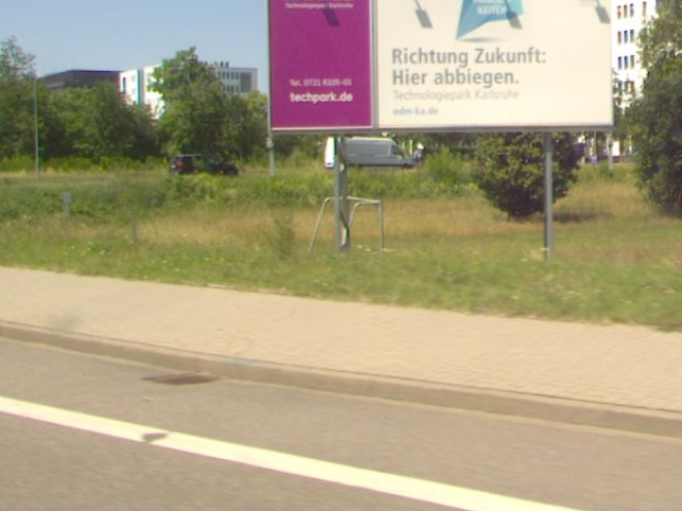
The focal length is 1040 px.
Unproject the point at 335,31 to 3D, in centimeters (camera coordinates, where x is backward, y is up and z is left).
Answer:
(-2460, 502, 10)

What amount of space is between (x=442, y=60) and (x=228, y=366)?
16.7 metres

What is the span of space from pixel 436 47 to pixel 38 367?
54.7 ft

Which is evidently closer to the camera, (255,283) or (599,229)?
(255,283)

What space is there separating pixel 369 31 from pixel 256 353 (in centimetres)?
1660

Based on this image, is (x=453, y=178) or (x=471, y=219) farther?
(x=453, y=178)

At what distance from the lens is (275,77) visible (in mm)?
24840

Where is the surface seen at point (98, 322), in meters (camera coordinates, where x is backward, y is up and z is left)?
(-10.96, -0.60, 2.26)

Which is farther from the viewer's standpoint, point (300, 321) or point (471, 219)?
point (471, 219)

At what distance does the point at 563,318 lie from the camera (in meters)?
9.36

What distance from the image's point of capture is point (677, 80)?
168 feet

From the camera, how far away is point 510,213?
5441 cm

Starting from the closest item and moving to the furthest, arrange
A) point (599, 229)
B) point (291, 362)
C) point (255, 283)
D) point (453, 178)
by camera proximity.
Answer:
point (291, 362), point (255, 283), point (599, 229), point (453, 178)

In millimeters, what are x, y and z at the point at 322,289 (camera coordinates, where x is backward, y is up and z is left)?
(-11899, -359, 163)

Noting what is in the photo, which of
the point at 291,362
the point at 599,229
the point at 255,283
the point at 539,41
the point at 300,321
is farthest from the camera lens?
the point at 599,229

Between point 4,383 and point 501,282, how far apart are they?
489 cm

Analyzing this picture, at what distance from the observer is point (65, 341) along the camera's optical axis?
10545 millimetres

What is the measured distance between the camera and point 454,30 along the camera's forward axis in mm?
24295

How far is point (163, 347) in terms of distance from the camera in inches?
377

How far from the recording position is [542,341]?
8.51m

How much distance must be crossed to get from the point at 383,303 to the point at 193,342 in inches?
85.4

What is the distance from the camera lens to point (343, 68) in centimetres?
2465

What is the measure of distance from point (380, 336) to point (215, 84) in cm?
6089
